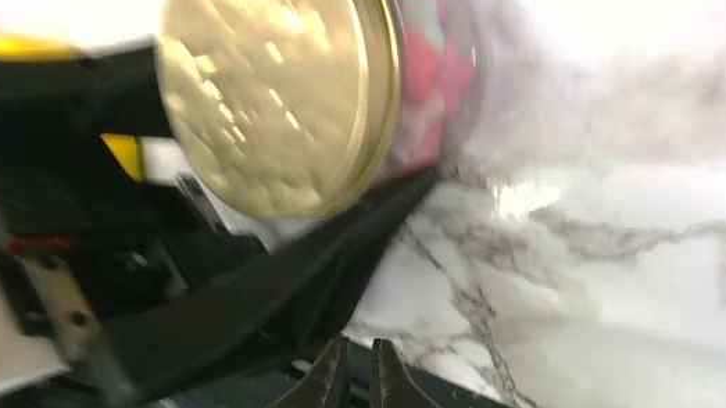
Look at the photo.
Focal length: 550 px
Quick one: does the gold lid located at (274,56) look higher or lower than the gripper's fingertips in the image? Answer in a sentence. In the image, the gold lid located at (274,56) appears higher than the gripper's fingertips.
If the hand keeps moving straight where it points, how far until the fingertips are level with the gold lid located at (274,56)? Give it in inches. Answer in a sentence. The forward offset of the gold lid located at (274,56) from the gripper's fingertips along the approach axis is 2.2 in.
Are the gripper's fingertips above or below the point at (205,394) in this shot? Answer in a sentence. In the shot, the gripper's fingertips are above the point at (205,394).
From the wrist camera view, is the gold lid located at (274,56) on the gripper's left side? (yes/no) Yes
